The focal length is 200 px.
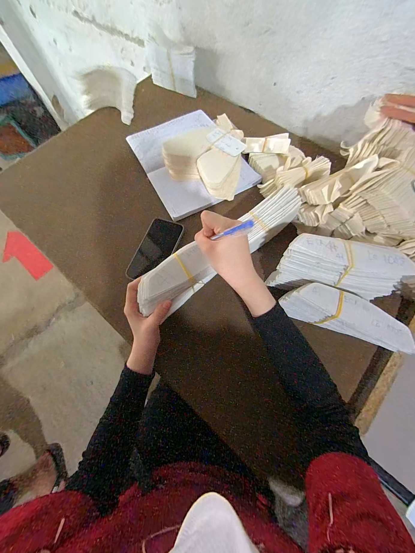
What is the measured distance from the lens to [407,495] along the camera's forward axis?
303 mm

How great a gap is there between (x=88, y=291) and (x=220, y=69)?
0.71 meters

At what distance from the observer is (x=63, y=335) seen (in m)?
1.11

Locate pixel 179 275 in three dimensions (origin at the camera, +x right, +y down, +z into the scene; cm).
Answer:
(-4.5, -0.2, 32.3)

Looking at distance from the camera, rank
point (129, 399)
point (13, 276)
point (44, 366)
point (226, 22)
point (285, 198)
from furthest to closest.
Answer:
point (13, 276), point (44, 366), point (226, 22), point (285, 198), point (129, 399)

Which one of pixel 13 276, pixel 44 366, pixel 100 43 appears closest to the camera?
pixel 100 43

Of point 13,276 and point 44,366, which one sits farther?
point 13,276

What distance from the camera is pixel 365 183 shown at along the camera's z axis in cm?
32.6

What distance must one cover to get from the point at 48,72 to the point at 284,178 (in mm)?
1664

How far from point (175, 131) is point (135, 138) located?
11.6 cm

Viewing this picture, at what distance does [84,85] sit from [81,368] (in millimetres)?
1153

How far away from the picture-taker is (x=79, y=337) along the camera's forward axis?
3.580ft

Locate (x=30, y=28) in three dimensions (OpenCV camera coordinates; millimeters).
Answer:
(-882, -1241, 1007)

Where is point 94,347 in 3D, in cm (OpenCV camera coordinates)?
(-59.3, 36.9, 105.5)

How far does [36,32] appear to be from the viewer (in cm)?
101.4

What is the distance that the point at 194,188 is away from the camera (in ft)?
1.72

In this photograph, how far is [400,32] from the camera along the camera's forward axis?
355mm

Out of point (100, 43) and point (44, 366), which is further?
point (44, 366)

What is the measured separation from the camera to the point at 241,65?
548 millimetres

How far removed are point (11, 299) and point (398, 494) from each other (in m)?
1.68

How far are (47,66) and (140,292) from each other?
170.9cm

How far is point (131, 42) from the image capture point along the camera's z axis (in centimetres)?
72.5

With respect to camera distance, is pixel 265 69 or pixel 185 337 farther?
pixel 265 69
